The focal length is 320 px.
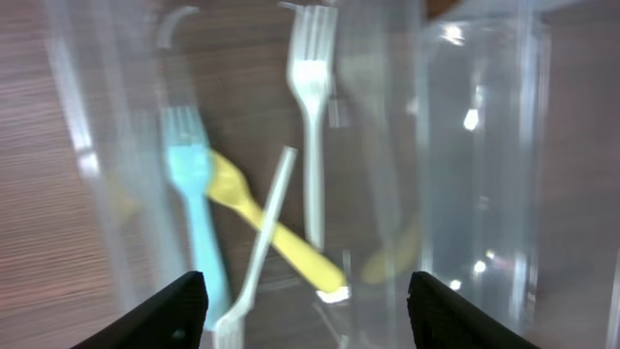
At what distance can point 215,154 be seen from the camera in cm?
20.1

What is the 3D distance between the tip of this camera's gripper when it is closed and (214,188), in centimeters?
12.8

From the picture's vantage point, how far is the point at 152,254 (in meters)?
0.216

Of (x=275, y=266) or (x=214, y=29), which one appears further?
(x=275, y=266)

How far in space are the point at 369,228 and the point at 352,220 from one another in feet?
0.054

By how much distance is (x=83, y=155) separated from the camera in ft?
0.641

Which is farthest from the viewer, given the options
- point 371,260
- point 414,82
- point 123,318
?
point 371,260

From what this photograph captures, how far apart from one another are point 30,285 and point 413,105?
0.290 m

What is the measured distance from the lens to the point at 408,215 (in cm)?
25.2

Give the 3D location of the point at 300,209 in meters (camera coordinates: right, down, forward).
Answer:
(-0.008, 0.025, 0.232)

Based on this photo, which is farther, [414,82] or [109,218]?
[414,82]

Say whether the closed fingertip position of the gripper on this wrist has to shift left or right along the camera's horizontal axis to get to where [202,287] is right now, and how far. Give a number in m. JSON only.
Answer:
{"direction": "left", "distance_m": 0.032}

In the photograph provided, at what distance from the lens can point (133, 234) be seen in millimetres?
210

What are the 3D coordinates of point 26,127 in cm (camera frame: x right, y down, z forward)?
(-17.0, -2.9, 18.6)

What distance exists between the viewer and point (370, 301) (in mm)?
260

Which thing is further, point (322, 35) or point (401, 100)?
point (401, 100)

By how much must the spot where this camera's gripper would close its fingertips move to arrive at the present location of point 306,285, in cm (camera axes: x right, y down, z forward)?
(-0.3, 5.2, 14.9)

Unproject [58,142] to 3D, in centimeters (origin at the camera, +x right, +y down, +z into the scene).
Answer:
(-15.5, -2.1, 19.1)

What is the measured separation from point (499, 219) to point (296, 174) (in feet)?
0.605

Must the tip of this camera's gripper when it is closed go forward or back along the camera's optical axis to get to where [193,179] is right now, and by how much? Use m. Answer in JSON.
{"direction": "forward", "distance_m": 0.101}

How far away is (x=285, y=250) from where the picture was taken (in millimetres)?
230

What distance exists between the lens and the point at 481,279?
0.281 metres

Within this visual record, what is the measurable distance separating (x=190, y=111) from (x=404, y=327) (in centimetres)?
24.6

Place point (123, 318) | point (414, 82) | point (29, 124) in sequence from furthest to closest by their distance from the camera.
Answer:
1. point (414, 82)
2. point (29, 124)
3. point (123, 318)

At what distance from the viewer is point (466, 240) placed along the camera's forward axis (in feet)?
0.884

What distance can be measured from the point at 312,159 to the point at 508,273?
216mm
